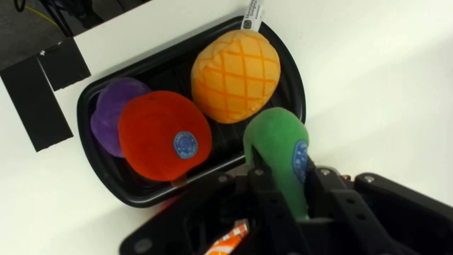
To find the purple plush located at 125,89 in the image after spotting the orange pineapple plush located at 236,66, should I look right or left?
Left

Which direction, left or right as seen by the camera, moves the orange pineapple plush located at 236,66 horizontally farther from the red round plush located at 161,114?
Right

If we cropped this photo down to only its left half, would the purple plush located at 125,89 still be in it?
Yes

